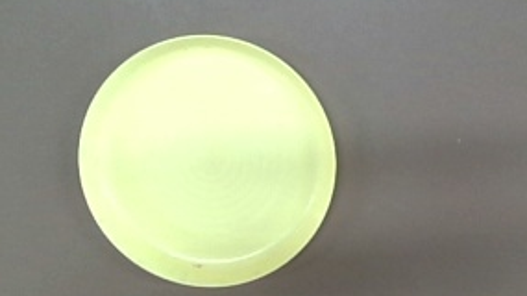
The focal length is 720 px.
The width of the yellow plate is 19 cm.
